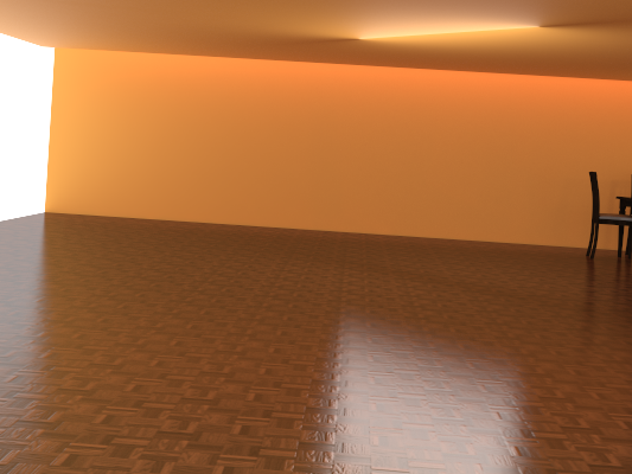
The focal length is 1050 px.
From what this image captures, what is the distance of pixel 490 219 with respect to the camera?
1094 centimetres

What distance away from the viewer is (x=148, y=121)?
11.0m

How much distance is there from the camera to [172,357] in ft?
13.9

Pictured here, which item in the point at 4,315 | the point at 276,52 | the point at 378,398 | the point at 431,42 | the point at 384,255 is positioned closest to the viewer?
the point at 378,398

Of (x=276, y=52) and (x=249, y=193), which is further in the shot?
(x=249, y=193)

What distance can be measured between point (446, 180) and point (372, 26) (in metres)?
4.05

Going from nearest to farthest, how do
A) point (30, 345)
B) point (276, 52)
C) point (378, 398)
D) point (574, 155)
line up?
1. point (378, 398)
2. point (30, 345)
3. point (276, 52)
4. point (574, 155)

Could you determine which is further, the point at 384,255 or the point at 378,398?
the point at 384,255

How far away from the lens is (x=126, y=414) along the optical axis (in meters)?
3.34

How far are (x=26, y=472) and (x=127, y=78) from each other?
8.64 meters

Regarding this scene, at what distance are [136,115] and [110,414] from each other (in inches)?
314

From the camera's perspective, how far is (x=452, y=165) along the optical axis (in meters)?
10.9

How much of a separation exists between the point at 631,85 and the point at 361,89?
9.11 feet

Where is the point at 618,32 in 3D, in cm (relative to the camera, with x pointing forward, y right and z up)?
(661, 192, 130)

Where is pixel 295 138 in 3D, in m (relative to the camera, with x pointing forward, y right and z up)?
(10.95, -0.21, 1.04)

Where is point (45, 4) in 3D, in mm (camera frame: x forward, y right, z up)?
(6923, -1812, 1559)

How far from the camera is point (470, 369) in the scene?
14.4 feet

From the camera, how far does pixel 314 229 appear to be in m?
11.0

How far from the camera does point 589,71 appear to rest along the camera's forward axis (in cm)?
957

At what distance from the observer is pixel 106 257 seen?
24.3 ft

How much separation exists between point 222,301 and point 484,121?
5788 mm

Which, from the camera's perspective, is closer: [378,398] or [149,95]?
[378,398]

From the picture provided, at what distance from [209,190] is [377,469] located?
827cm
